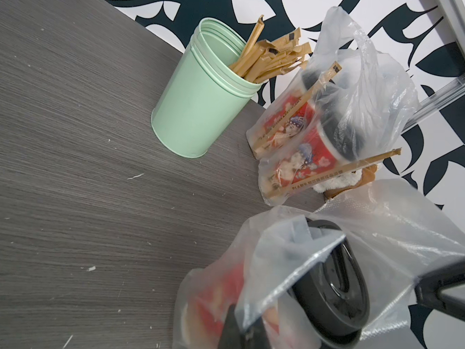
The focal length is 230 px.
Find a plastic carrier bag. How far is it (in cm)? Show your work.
Position in the image: (329, 128)
Endpoints: (283, 92), (383, 159)
Apparent size = √((383 - 283)² + (159 - 92)²) = 120 px
Actual size ≈ 19.3 cm
Distance from the camera = focal length · actual size / apparent size = 230 · 19.3 / 120 = 37.0 cm
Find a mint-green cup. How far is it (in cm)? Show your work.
Position in the image: (205, 93)
Endpoints: (173, 74), (240, 109)
Apparent size = √((240 - 173)² + (109 - 74)²) = 76 px
Actual size ≈ 9.6 cm
Distance from the camera = focal length · actual size / apparent size = 230 · 9.6 / 76 = 29.1 cm
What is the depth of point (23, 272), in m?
0.196
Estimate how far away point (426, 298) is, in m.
0.171
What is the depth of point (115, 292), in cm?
23.1
